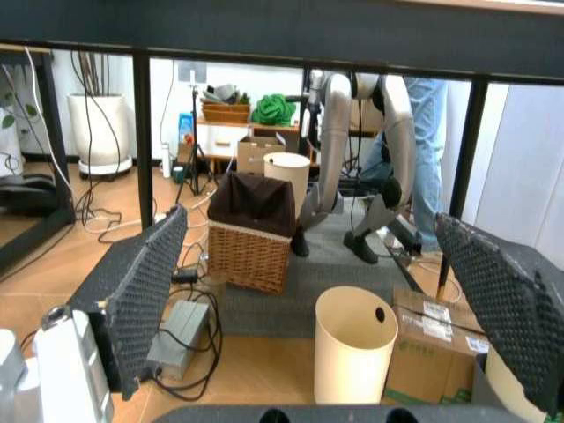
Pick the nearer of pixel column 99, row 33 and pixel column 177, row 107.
pixel column 99, row 33
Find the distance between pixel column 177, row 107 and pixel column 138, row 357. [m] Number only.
2.786
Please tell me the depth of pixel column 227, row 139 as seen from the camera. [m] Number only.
2.404
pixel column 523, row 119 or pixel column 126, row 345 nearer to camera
pixel column 126, row 345
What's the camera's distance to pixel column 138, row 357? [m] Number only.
0.085
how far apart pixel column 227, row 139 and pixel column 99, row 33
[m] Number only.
2.208
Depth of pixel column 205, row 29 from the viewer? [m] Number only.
0.244
